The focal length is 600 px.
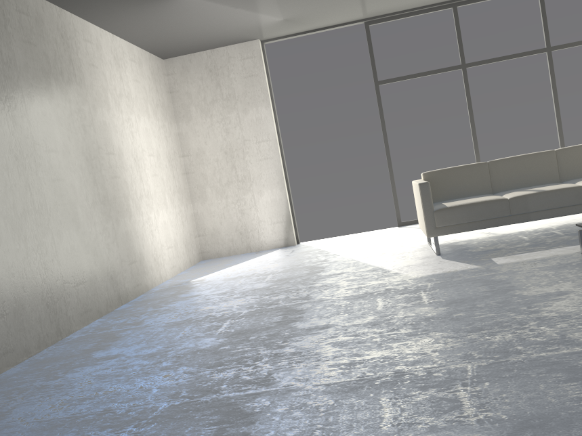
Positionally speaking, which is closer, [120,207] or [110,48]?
[120,207]

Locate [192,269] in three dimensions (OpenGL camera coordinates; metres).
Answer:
(-1.10, -0.58, -6.72)

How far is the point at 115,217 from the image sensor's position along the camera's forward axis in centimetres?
526

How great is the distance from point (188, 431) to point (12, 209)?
2361mm

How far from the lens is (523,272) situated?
362cm

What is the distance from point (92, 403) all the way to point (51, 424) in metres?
0.21

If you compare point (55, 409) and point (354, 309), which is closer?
point (55, 409)

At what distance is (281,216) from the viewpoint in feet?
24.0

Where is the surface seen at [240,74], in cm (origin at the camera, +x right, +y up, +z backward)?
(-61, 172, -723)

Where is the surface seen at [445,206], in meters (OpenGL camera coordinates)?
(1.23, 0.09, -4.76)

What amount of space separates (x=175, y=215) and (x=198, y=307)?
8.57ft

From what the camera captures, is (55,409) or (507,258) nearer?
(55,409)

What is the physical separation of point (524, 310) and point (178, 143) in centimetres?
534

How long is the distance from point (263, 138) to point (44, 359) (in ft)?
13.9

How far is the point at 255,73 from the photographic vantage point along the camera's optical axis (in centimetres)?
720

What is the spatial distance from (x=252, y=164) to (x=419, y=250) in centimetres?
282

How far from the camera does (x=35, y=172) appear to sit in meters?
4.14

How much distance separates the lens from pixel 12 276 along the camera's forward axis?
12.1ft

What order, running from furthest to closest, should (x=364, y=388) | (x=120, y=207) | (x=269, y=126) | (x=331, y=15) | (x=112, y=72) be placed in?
(x=269, y=126) > (x=331, y=15) > (x=112, y=72) > (x=120, y=207) > (x=364, y=388)

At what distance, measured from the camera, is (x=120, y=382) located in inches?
111

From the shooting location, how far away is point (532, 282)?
3.32 meters

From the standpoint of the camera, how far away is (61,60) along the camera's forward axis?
15.7 feet

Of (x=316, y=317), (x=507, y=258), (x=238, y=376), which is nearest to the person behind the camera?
(x=238, y=376)
